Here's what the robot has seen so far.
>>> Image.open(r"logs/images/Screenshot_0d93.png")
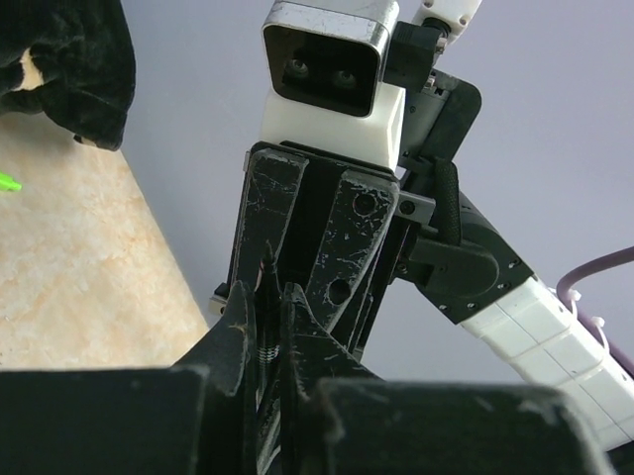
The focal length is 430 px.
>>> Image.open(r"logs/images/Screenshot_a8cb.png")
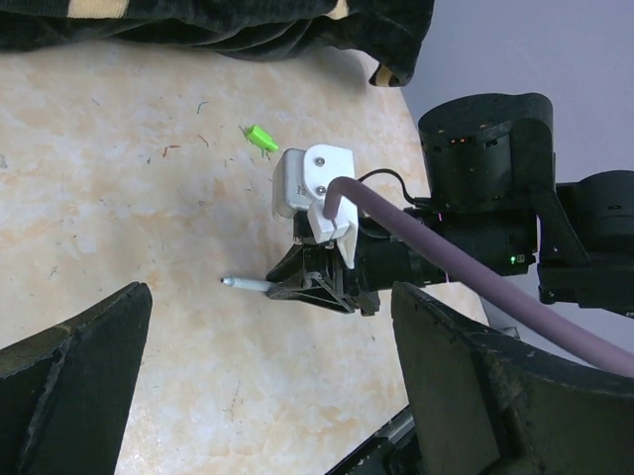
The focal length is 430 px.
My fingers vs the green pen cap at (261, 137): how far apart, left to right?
left 1.0 centimeters
